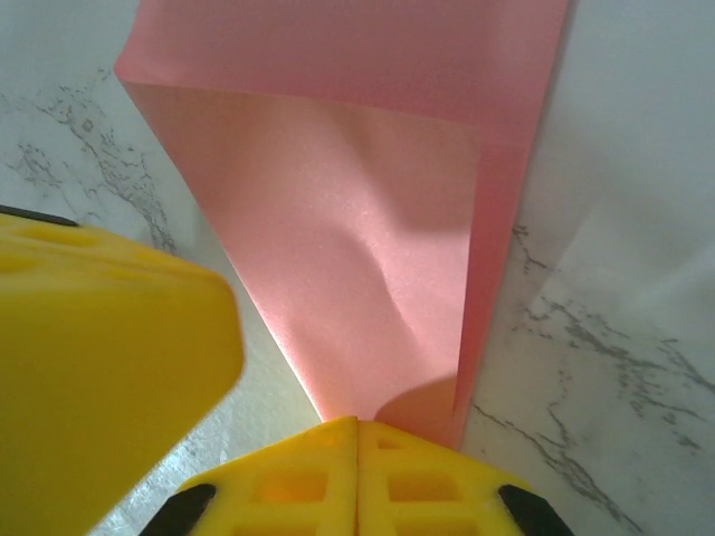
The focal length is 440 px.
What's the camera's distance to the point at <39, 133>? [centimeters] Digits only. 14.9
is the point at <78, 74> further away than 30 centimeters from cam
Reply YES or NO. NO
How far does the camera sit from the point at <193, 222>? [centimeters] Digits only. 11.4
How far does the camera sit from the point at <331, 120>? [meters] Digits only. 0.087
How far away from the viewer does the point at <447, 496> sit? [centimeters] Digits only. 6.9
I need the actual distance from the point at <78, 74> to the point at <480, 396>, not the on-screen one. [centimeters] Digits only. 14.6
